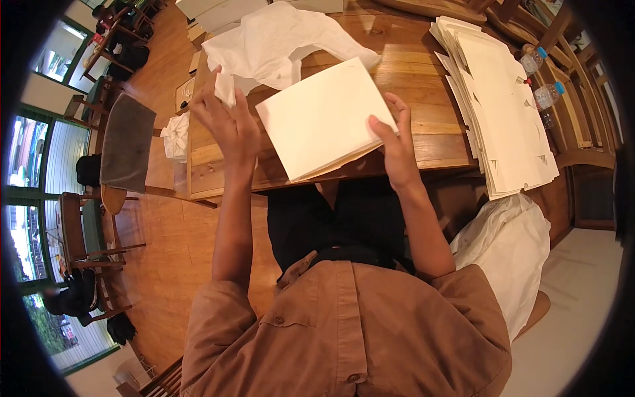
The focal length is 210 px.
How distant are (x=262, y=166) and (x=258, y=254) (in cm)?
90.3

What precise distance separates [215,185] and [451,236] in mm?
689

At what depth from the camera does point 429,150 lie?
0.330 meters

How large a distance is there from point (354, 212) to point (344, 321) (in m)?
0.386

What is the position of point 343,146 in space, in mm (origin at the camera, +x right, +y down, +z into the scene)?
(32, -64, 256)

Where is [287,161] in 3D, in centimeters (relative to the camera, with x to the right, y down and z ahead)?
(-4.1, -4.6, 26.7)

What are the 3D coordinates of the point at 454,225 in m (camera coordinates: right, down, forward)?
(0.453, 0.097, 0.565)

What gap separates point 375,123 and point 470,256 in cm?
42.6

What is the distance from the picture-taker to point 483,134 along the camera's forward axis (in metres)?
0.280

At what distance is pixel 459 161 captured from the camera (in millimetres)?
323

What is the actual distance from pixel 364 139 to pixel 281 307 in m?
0.261

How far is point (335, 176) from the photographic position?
346 mm

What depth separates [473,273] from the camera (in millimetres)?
272

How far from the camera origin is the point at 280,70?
0.265 m

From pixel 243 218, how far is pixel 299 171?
0.124m

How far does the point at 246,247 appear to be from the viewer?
13.22 inches

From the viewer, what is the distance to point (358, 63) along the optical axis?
0.229m

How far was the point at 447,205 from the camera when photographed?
1.932ft
